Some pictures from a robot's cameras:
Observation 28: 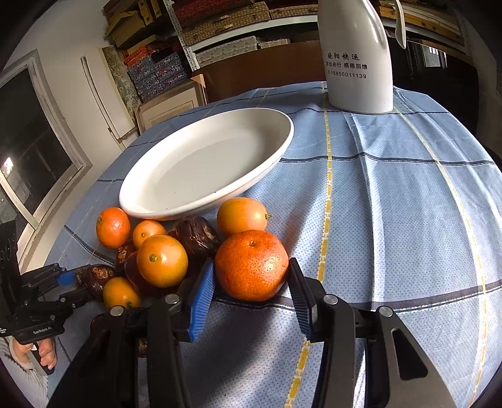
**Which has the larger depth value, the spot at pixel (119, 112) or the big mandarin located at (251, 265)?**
spot at pixel (119, 112)

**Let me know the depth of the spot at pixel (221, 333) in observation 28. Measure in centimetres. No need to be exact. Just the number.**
11

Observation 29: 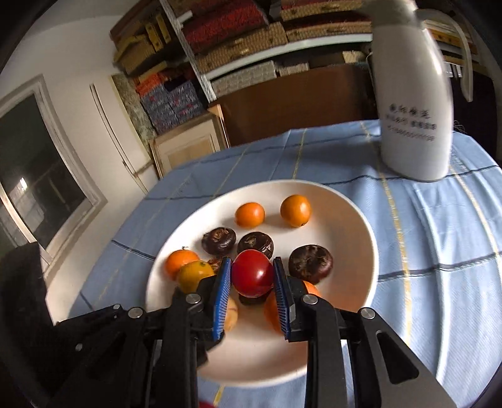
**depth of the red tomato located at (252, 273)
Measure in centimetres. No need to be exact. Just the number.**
11

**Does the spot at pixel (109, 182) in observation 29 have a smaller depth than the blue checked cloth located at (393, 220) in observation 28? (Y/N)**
N

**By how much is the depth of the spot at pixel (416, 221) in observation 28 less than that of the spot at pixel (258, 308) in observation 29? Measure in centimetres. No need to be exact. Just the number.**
5

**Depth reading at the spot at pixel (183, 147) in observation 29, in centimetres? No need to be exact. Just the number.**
119

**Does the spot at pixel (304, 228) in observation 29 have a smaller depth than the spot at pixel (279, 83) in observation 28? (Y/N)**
Y

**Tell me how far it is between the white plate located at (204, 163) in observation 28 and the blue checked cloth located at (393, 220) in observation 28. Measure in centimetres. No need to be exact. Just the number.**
24

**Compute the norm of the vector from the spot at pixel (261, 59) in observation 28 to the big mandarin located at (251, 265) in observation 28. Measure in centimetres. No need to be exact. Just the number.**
116

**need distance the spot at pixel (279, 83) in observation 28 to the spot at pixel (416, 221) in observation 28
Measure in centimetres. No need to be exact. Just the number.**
110

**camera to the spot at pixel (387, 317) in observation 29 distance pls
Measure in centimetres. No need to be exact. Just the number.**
12

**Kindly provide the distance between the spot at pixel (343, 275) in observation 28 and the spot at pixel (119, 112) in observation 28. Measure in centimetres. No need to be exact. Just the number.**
167

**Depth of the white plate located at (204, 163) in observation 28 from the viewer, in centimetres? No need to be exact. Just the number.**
26

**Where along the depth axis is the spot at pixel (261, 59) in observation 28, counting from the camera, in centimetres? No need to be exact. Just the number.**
84

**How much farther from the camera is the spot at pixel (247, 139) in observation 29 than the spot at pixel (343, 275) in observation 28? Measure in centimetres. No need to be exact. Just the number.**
99

